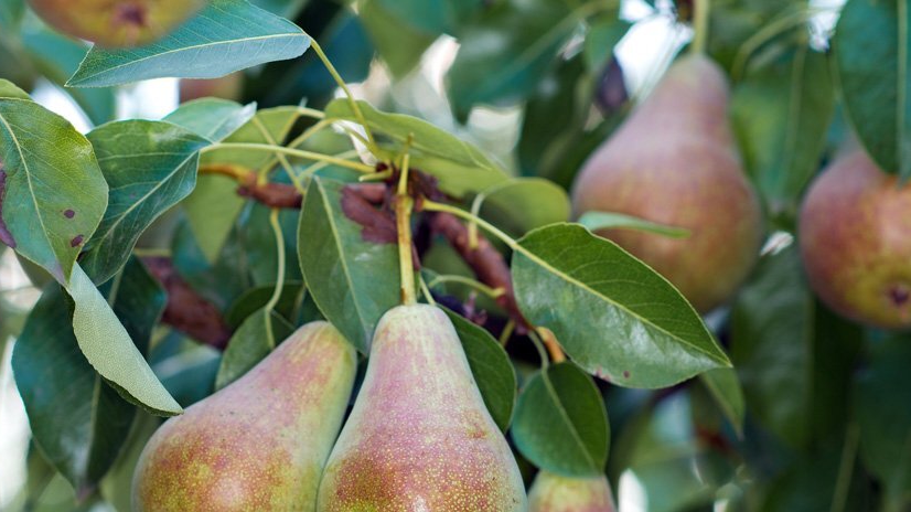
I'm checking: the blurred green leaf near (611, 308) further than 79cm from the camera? Nope.
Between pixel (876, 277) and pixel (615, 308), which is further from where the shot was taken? Pixel (876, 277).
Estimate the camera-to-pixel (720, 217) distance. 70.2cm.
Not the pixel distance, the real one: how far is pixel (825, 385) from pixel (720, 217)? 10.0cm.
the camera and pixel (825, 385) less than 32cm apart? Nope.
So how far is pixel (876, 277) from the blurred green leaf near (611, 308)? 16.7cm.
